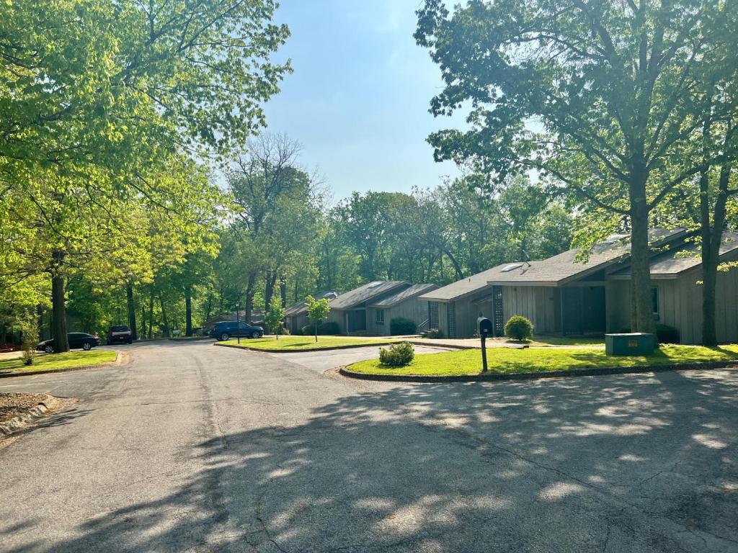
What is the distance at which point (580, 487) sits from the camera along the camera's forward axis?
5668mm

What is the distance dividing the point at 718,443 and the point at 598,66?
13493mm

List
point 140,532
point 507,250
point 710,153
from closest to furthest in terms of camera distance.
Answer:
point 140,532 → point 710,153 → point 507,250

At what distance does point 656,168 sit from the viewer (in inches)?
754

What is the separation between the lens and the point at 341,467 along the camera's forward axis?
664cm

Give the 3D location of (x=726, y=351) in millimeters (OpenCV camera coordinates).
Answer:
(11236, 2370, 17625)

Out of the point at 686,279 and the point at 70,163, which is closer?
the point at 70,163

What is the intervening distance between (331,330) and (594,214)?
33.2m

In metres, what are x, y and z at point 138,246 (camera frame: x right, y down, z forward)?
(-10.90, -1.41, 26.42)

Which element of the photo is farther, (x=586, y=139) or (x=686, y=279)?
(x=686, y=279)

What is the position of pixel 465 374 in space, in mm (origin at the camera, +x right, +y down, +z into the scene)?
(2464, 2501, 14344)

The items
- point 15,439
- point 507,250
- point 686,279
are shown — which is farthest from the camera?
point 507,250

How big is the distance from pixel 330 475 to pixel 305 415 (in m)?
3.83

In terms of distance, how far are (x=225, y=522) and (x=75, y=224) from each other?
1102cm

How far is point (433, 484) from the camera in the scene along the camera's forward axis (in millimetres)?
5895

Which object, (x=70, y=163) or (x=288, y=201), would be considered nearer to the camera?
(x=70, y=163)

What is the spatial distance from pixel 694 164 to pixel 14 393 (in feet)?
69.0

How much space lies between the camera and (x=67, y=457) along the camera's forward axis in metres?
7.94

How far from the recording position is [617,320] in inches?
1149

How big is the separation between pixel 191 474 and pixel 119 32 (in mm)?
9919

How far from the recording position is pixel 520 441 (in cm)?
755

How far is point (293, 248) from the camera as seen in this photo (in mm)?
61812

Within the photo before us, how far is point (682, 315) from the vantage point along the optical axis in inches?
961
